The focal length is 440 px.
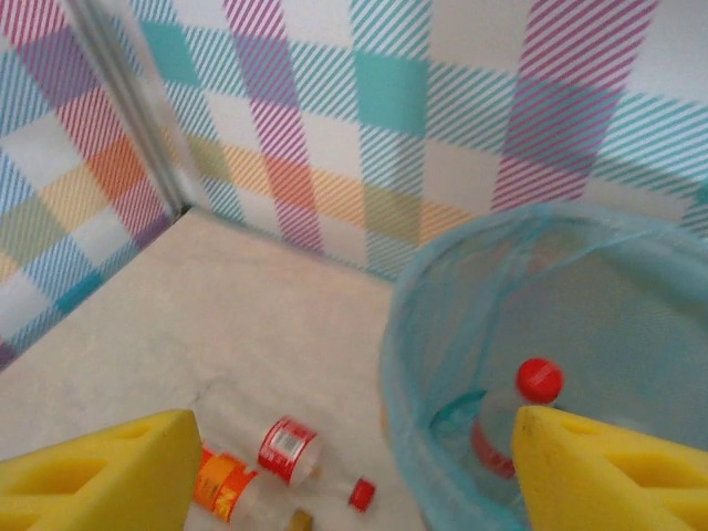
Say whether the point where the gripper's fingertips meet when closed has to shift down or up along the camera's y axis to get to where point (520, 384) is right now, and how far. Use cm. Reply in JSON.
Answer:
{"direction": "down", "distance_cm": 4.8}

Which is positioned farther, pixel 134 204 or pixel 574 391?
pixel 134 204

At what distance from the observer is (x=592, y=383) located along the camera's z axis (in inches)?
17.09

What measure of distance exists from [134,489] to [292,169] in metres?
0.614

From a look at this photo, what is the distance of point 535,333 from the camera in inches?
16.83

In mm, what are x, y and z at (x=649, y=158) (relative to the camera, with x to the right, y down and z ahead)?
(271, -97, 387)

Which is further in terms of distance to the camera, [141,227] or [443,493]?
[141,227]

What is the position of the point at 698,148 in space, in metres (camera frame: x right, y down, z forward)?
(0.295, -0.100, 0.363)

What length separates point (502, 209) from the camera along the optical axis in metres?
0.507

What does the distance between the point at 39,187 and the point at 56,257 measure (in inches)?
4.79

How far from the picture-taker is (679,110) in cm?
35.1

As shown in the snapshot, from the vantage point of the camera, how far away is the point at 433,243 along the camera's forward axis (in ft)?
1.092

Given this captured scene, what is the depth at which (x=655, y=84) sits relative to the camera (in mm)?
347

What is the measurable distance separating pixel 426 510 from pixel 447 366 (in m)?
0.208

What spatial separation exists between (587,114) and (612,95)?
0.024 meters

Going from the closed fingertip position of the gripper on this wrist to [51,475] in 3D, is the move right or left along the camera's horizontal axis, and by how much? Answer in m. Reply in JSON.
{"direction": "left", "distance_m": 0.049}

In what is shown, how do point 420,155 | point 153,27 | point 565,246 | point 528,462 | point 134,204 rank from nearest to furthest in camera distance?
point 528,462, point 565,246, point 420,155, point 153,27, point 134,204

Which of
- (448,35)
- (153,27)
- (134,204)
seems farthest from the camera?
(134,204)

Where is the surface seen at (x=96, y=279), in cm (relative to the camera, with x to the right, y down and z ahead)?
(-46.2, 2.2, 79.2)

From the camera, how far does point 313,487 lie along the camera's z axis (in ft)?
1.595

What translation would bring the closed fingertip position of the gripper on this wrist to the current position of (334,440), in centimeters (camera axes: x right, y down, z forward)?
(-1.9, 17.6, 43.4)

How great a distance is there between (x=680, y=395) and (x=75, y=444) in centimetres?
42.3

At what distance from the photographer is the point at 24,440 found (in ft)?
1.831

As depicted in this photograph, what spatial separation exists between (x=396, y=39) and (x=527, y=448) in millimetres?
435

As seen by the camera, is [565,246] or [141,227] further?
[141,227]

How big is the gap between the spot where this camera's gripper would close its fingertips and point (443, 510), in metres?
0.168

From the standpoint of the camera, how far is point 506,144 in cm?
44.9
